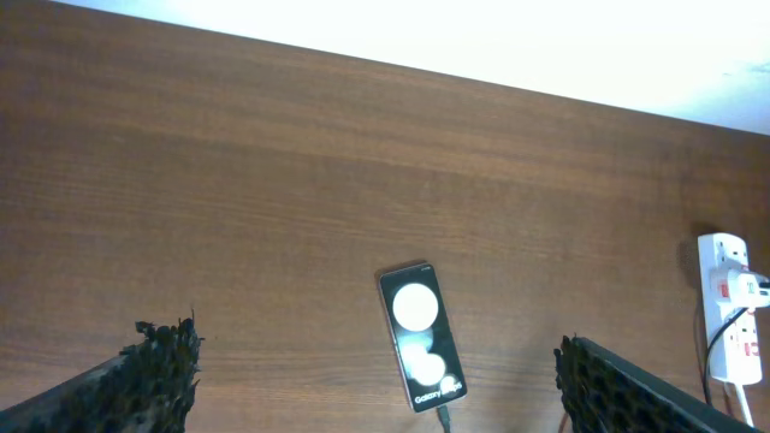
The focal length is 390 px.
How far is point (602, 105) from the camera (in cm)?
60.5
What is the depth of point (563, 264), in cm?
53.5
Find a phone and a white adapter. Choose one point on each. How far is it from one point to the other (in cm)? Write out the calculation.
Phone: pixel (424, 342), depth ~ 46.9 cm
White adapter: pixel (734, 292), depth ~ 51.7 cm
Gap across the image ~ 42.3 cm
Depth gap = 51.7 - 46.9 = 4.8 cm
Distance = sqrt(gap across the image**2 + depth gap**2) = sqrt(42.3**2 + 4.8**2) = 42.6 cm
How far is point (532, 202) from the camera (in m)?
0.55
